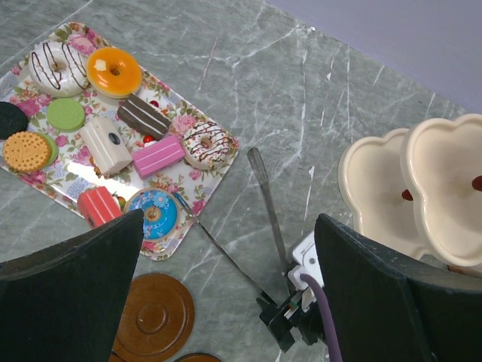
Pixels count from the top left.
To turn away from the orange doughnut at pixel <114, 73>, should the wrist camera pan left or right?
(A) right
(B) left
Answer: A
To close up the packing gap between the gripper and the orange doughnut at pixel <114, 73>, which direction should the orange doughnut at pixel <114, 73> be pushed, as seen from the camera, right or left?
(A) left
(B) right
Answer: B
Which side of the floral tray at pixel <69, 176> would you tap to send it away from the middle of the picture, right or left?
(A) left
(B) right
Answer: B
